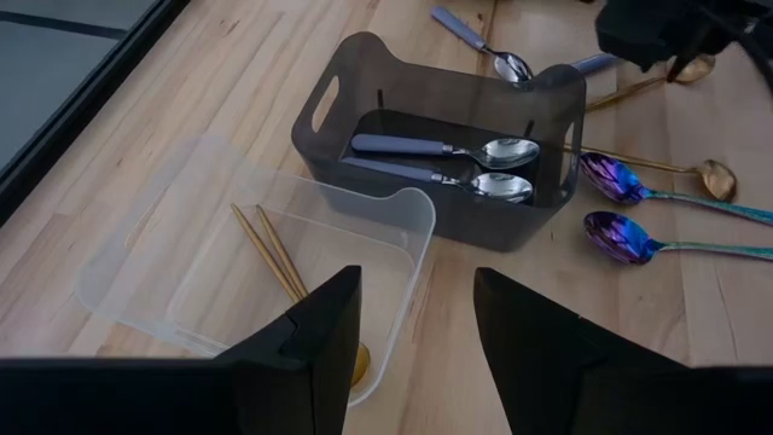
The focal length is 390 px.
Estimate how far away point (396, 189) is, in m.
0.262
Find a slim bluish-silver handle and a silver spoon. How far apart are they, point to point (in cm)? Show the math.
Slim bluish-silver handle: at (366, 143), depth ~ 36.0 cm
Silver spoon: at (509, 152), depth ~ 33.4 cm
Offset across the image ~ 12.4 cm
Depth offset = 36.0 - 33.4 = 2.6 cm
Total distance = sqrt(offset across the image**2 + depth offset**2) = sqrt(12.4**2 + 2.6**2) = 12.7 cm
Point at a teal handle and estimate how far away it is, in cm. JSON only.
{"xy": [755, 212], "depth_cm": 31.2}
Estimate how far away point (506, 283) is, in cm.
9.3
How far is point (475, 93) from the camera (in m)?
0.343
